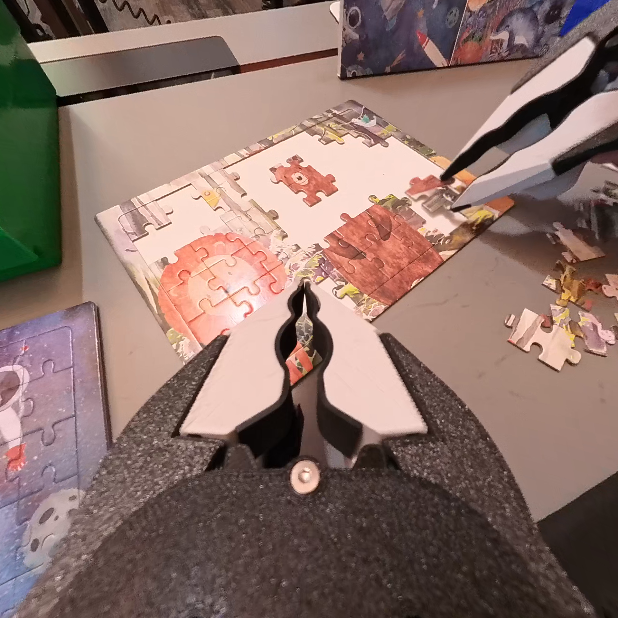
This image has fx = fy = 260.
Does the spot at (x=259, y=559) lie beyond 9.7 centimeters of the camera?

no

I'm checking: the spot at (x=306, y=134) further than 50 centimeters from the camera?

no

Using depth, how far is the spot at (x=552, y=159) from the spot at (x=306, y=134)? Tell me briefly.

The spot at (x=552, y=159) and the spot at (x=306, y=134) sit about 21.3 centimeters from each other.

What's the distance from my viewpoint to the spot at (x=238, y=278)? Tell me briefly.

The spot at (x=238, y=278) is at a depth of 19.7 centimeters.

